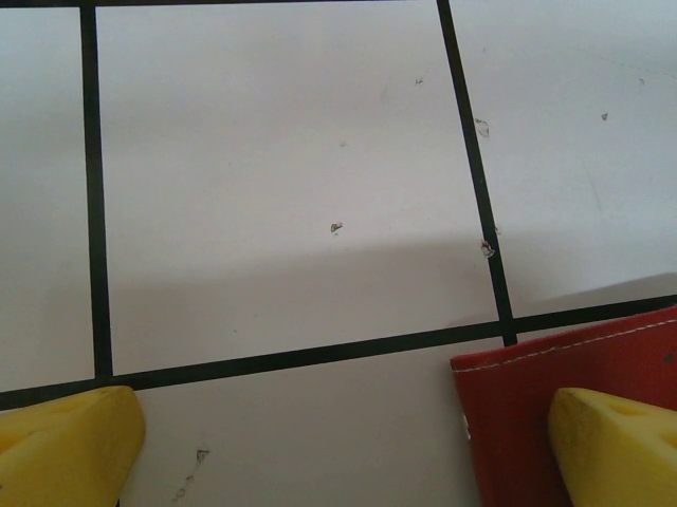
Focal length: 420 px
Operator: Estimate how far from the lens the point at (285, 338) is. I need it in cm.
Robot: 10.2
Operator: closer to camera: the point at (575, 354) or the point at (47, 440)?
Robot: point at (47, 440)
Operator: The point at (159, 225) and the point at (104, 413): which is further from the camera?
Robot: point at (159, 225)
Operator: Please compute the straight-line distance between the point at (575, 354) and the holder at pixel (529, 413). I need it in cm.
Robot: 1.8
